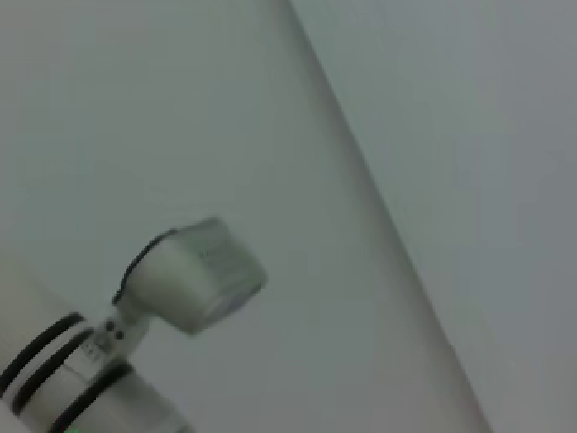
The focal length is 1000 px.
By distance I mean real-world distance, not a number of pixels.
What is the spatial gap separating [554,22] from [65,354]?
1.507 feet

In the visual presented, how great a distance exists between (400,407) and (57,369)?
55.9 cm

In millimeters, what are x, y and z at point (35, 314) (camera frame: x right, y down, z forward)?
(-131, 51, 512)

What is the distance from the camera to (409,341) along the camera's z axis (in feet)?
3.347

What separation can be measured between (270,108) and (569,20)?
14.01 inches

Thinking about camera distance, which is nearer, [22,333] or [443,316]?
[22,333]

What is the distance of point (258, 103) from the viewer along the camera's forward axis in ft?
3.361

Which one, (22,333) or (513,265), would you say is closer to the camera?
(22,333)

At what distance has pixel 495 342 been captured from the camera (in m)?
0.953

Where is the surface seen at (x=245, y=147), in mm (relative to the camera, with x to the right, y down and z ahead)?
(-43, -69, 1007)

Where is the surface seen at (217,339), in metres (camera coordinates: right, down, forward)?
(-0.067, 0.117, 0.947)

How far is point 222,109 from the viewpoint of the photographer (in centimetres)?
100.6

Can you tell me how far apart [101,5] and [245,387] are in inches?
15.73

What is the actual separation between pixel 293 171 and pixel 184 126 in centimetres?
12.1

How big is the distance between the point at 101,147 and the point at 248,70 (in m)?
0.181

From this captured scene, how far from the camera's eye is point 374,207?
3.428 ft

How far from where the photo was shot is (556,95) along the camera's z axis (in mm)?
787

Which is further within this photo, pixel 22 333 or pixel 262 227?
pixel 262 227

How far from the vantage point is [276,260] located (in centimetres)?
99.0

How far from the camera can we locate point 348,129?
3.469 ft

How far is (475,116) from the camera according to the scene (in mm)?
878
